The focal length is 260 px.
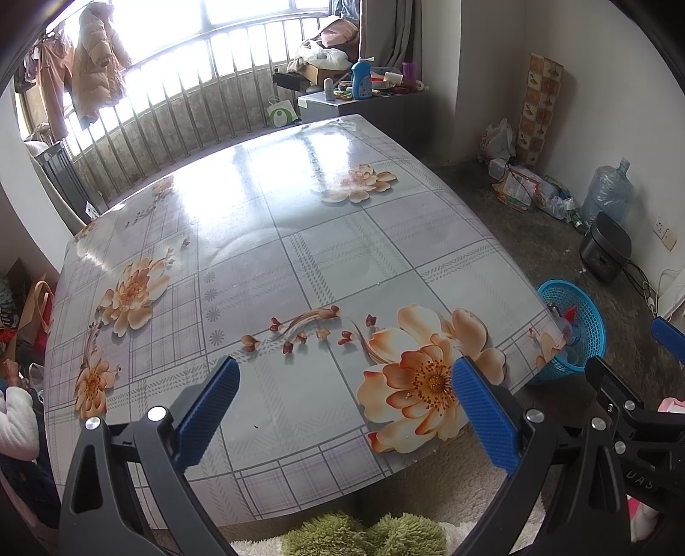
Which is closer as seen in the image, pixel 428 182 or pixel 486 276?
pixel 486 276

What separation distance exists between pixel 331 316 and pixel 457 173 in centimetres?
133.3

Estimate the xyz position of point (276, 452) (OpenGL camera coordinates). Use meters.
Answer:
(-0.044, -0.108, -0.147)

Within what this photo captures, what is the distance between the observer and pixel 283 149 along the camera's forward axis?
41.5 cm

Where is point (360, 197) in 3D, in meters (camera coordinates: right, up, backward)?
(0.021, 0.110, -0.303)

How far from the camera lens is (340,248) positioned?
25.4 cm

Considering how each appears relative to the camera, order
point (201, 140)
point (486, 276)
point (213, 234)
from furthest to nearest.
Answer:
point (201, 140), point (213, 234), point (486, 276)

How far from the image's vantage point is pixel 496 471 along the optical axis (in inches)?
17.33

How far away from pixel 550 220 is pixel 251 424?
142.6cm

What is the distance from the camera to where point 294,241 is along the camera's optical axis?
265 millimetres

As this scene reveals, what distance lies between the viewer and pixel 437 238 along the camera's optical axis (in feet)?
0.836

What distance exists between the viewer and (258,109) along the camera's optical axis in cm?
178.3

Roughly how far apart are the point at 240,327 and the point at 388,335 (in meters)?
0.120

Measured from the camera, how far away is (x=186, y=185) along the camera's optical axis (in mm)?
381

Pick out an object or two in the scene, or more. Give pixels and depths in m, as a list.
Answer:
- flowered table (299, 240): 0.265 m

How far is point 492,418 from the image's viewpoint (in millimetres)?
72

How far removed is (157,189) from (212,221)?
0.780 ft

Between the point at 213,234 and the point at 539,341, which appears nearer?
the point at 539,341
